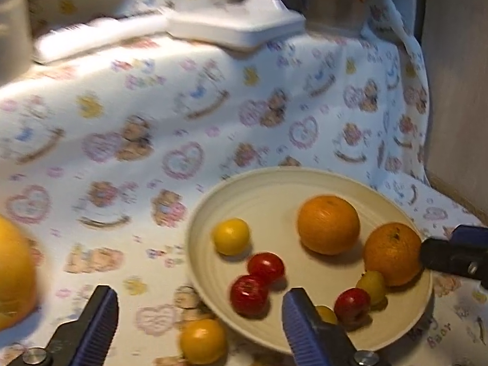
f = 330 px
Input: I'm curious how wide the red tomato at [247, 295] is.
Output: About 2.5 centimetres.
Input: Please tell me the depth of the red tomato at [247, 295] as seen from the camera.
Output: About 20.2 centimetres.
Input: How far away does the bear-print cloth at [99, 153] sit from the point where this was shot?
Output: About 23.7 centimetres.
